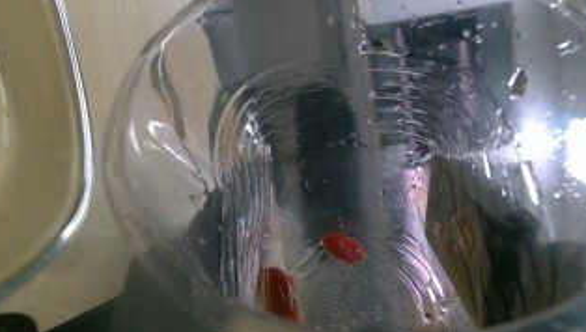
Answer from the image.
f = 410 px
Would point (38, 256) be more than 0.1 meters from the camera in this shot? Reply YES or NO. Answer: YES
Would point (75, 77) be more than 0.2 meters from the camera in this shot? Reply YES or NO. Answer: NO
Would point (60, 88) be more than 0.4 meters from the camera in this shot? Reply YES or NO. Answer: NO
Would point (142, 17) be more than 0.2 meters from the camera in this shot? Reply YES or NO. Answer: YES
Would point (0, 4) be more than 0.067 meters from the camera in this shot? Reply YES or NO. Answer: YES
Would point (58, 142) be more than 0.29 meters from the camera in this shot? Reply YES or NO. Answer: NO
